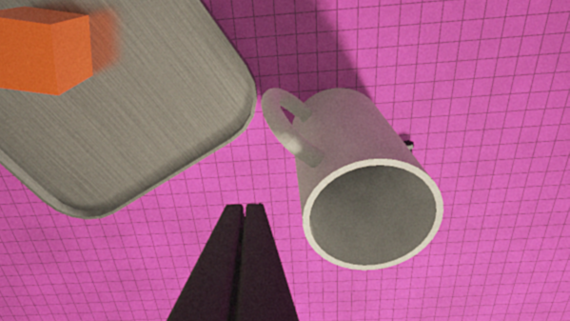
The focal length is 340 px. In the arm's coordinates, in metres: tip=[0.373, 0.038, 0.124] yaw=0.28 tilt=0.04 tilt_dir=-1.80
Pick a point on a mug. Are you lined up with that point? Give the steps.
Mug: pixel (358, 199)
Where the gripper would land: (260, 77)
Gap right in the image ≈ 0.062 m
Gap up in the image ≈ -0.072 m
Image right, in the arm's axes = (cos(yaw), sin(yaw)) = (cos(0.28), sin(0.28)) = (0.961, 0.276)
Image up, in the arm's axes = (-sin(yaw), cos(yaw)) = (-0.276, 0.961)
Move = gap right × image right + gap up × image up = 0.062 × (0.961, 0.276) + (-0.072) × (-0.276, 0.961) = (0.079, -0.052) m
New position = tip + move = (0.373, 0.038) + (0.079, -0.052) = (0.452, -0.014) m
Length of the move = √(0.079² + (-0.052)²) = 0.095 m
Lined up (within 0.02 m)? 0.095 ≥ 0.02, so no
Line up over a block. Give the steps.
Block: pixel (34, 49)
Where the gripper would land: (260, 77)
Gap right in the image ≈ -0.121 m
Gap up in the image ≈ 0.034 m
Image right, in the arm's axes = (cos(yaw), sin(yaw)) = (cos(0.28), sin(0.28)) = (0.961, 0.276)
Image up, in the arm's axes = (-sin(yaw), cos(yaw)) = (-0.276, 0.961)
Move = gap right × image right + gap up × image up = -0.121 × (0.961, 0.276) + 0.034 × (-0.276, 0.961) = (-0.126, -0.001) m
New position = tip + move = (0.373, 0.038) + (-0.126, -0.001) = (0.247, 0.037) m
Length of the move = √((-0.126)² + (-0.001)²) = 0.126 m
Lined up already (within 0.02 m)? 0.126 ≥ 0.02, so no
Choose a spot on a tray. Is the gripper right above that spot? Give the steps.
Tray: pixel (139, 48)
Where the gripper would land: (260, 77)
Gap right in the image ≈ -0.080 m
Gap up in the image ≈ 0.024 m
Image right, in the arm's axes = (cos(yaw), sin(yaw)) = (cos(0.28), sin(0.28)) = (0.961, 0.276)
Image up, in the arm's axes = (-sin(yaw), cos(yaw)) = (-0.276, 0.961)
Move = gap right × image right + gap up × image up = -0.080 × (0.961, 0.276) + 0.024 × (-0.276, 0.961) = (-0.084, 0.001) m
New position = tip + move = (0.373, 0.038) + (-0.084, 0.001) = (0.289, 0.039) m
Length of the move = √((-0.084)² + 0.001²) = 0.084 m
Lined up (within 0.02 m)? 0.084 ≥ 0.02, so no
